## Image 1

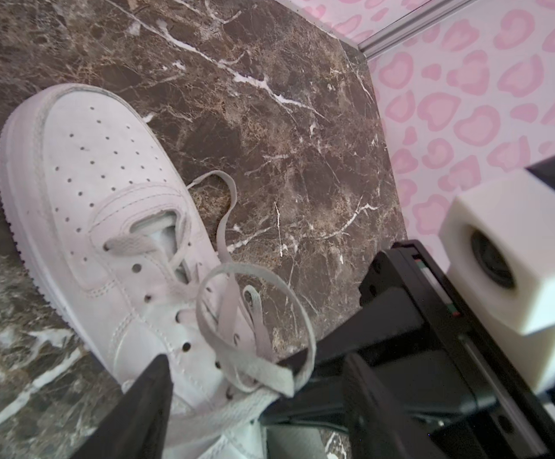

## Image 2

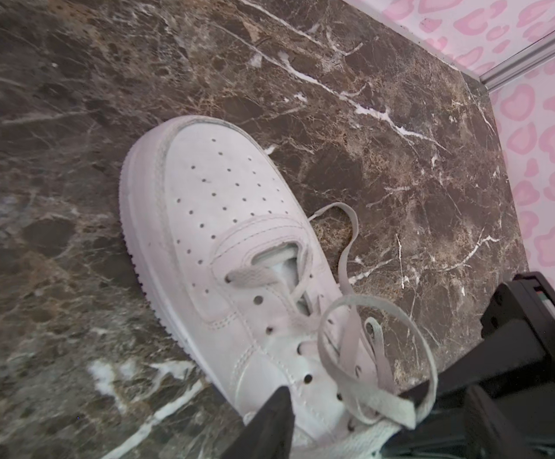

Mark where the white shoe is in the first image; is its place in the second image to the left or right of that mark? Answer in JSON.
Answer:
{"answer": "right"}
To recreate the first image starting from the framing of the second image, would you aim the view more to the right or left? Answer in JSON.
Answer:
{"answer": "right"}
